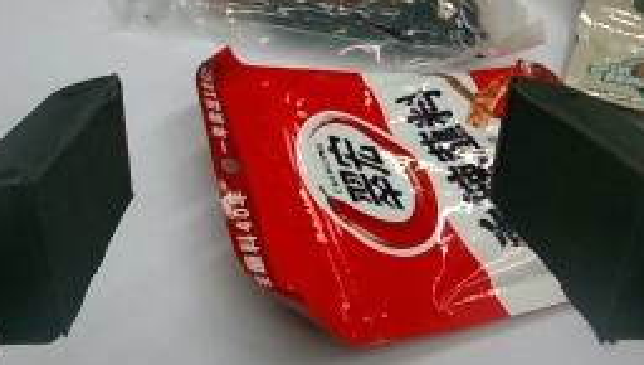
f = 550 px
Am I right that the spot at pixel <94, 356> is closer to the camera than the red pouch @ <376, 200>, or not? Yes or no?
Yes.
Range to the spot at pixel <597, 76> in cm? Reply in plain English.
Depth: 33.8 centimetres.
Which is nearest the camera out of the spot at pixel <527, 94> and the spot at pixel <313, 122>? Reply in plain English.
The spot at pixel <527, 94> is the nearer one.
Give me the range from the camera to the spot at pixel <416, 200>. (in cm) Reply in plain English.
About 25.0 centimetres.
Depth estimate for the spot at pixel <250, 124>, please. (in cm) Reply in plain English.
Approximately 24.2 centimetres.
